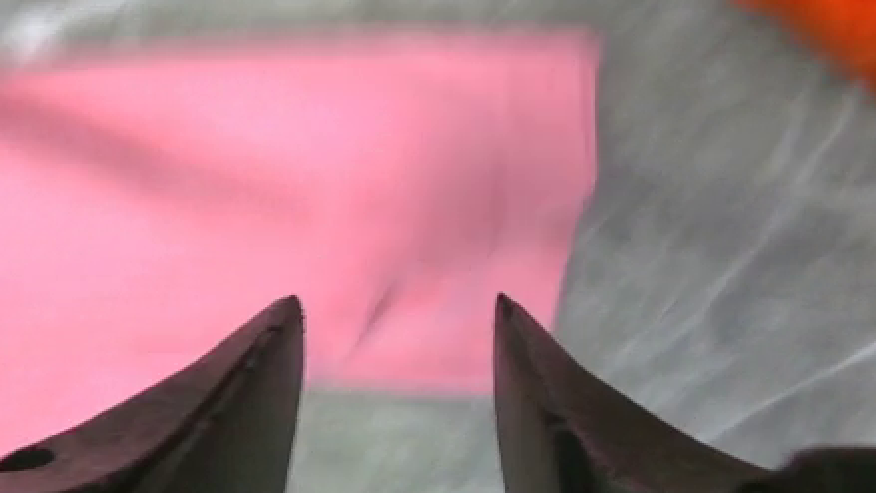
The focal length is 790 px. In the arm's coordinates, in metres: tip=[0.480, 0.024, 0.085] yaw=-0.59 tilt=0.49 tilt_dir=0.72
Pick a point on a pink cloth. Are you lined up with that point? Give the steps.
Pink cloth: pixel (4, 252)
Where the gripper would land: (370, 194)
Gap right in the picture ≈ -0.096 m
Gap up in the picture ≈ -0.011 m
Picture right, in the arm's axes = (cos(yaw), sin(yaw)) = (cos(-0.59), sin(-0.59)) = (0.831, -0.556)
Picture up, in the arm's axes = (-sin(yaw), cos(yaw)) = (0.556, 0.831)
Move = gap right × picture right + gap up × picture up = -0.096 × (0.831, -0.556) + (-0.011) × (0.556, 0.831) = (-0.086, 0.044) m
Goal = tip + move = (0.480, 0.024) + (-0.086, 0.044) = (0.394, 0.068) m
Length of the move = √((-0.086)² + 0.044²) = 0.097 m
Lined up (within 0.02 m)? 0.097 ≥ 0.02, so no
